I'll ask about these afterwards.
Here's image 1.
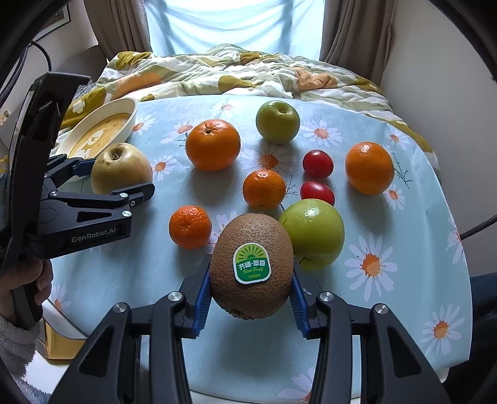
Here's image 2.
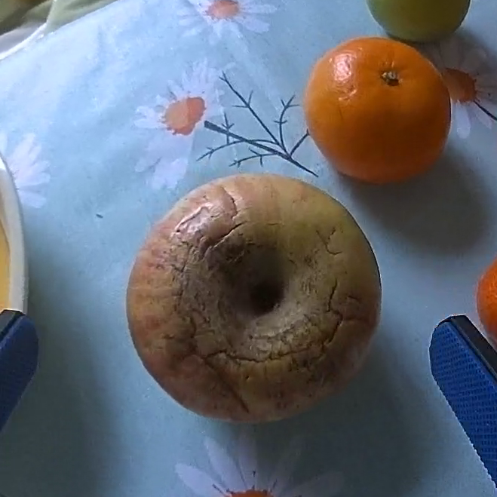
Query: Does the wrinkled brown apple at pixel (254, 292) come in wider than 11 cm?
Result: no
